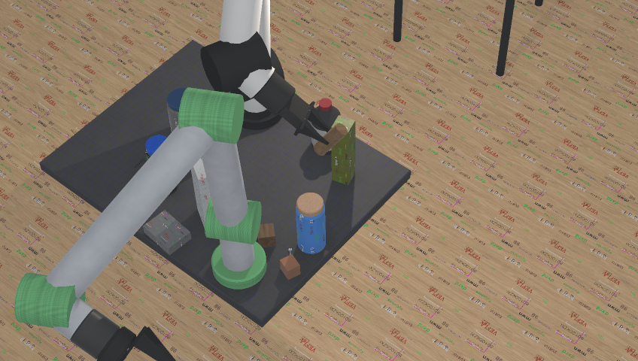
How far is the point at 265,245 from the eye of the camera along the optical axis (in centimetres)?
258.6

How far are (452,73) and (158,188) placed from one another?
79.63 inches

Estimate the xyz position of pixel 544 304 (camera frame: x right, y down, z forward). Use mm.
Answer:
(647, 358, 3334)

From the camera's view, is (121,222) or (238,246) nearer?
(121,222)

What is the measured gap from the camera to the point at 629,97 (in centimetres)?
383.3

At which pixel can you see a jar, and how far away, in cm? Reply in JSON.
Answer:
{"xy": [311, 222], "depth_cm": 248.1}

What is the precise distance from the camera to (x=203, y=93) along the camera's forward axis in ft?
6.825

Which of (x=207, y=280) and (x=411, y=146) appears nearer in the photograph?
(x=207, y=280)

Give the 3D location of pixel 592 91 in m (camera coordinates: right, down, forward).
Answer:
(0.908, -0.296, 3.853)

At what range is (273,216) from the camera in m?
2.646

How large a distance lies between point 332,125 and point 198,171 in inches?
14.55

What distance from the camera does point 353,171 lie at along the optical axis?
2.697 metres

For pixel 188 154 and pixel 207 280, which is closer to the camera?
pixel 188 154

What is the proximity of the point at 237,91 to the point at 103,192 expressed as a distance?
39.2cm

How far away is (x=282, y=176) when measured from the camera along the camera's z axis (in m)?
2.719

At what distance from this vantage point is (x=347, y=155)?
2613 mm

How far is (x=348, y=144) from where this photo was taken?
258.6 centimetres

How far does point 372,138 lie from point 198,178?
1.354 metres
